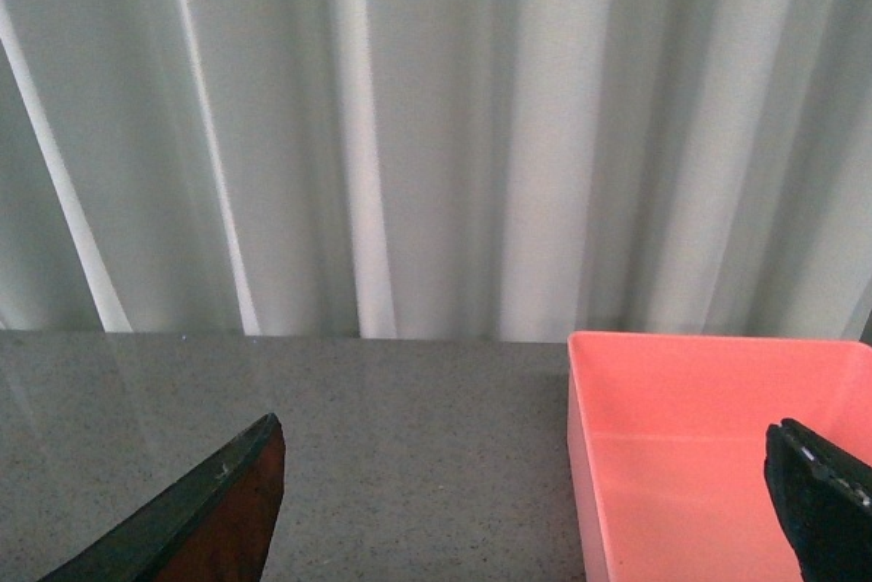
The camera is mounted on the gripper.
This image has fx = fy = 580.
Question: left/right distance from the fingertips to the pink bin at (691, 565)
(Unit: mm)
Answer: Right: 152 mm

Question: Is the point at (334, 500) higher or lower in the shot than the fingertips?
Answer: Lower

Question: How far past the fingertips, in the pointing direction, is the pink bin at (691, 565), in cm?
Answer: 18.7 cm

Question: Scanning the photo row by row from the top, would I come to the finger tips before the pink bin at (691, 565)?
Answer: Yes

